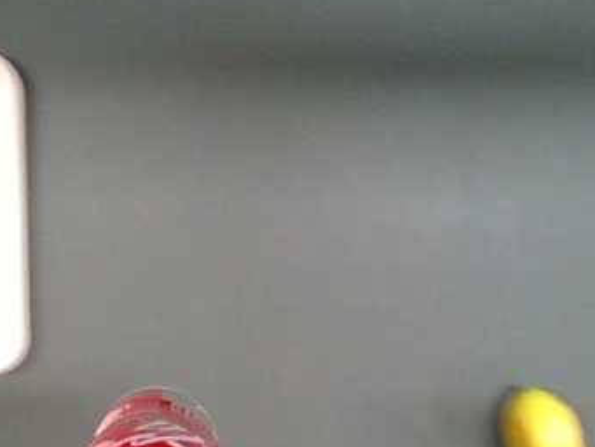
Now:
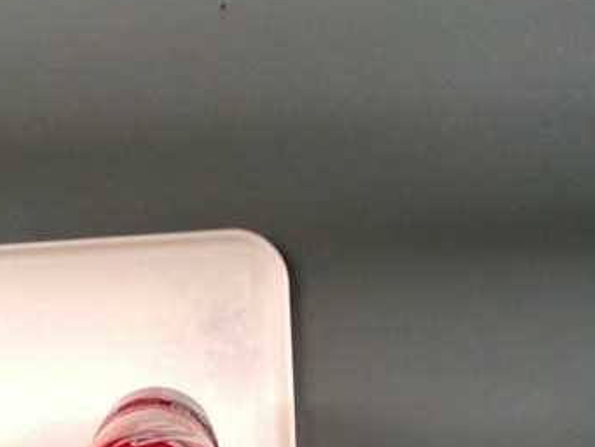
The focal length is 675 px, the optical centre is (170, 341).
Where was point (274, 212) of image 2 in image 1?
[18, 38]
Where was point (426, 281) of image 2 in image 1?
[130, 102]
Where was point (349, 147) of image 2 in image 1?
out of view
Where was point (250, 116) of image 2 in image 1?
out of view
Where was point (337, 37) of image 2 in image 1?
out of view
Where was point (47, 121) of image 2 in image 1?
out of view
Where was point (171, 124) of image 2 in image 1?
out of view
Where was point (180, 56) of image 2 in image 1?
out of view
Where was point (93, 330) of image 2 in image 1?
out of view
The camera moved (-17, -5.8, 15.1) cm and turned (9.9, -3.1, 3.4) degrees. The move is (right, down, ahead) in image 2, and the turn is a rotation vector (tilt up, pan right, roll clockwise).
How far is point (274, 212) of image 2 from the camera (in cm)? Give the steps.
Match in image 1: (18, 38)
Lens distortion: small
Without the rotation = (18, 38) rotated by (-9.9, 3.1, -3.4) degrees = (50, 179)
Parallax in x = 50 - 274 = -224 px
Pixels from centre = 50 - 170 = -120 px
Depth = (focal length * move right - pixels from centre * move ahead) / parallax = (675 * (-17) - (-120) * 15.1) / (-224) = (-11475 - (-1812)) / (-224) = -9663 / (-224) = 43.1 cm
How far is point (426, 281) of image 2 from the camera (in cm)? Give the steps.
Match in image 1: (130, 102)
Lens distortion: small
Without the rotation = (130, 102) rotated by (-9.9, 3.1, -3.4) degrees = (157, 229)
Parallax in x = 157 - 426 = -269 px
Pixels from centre = 157 - 170 = -13 px
Depth = (focal length * move right - pixels from centre * move ahead) / parallax = (675 * (-17) - (-13) * 15.1) / (-269) = (-11475 - (-196.3)) / (-269) = -11278.7 / (-269) = 41.9 cm
